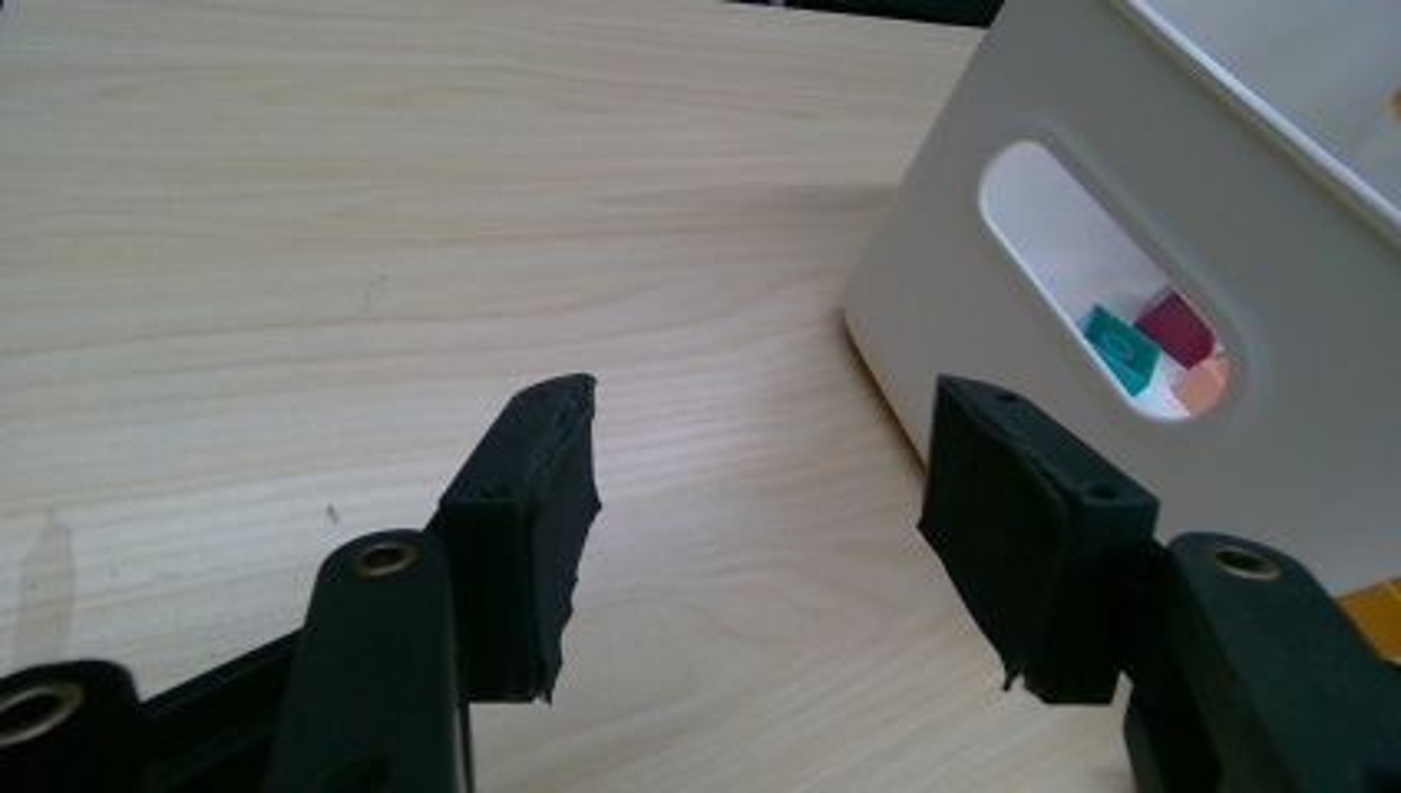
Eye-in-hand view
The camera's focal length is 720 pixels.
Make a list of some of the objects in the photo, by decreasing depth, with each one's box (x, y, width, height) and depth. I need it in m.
1. maroon block: [1133, 287, 83, 80], 0.336 m
2. teal block: [1080, 304, 80, 92], 0.316 m
3. white plastic bin: [846, 0, 555, 591], 0.142 m

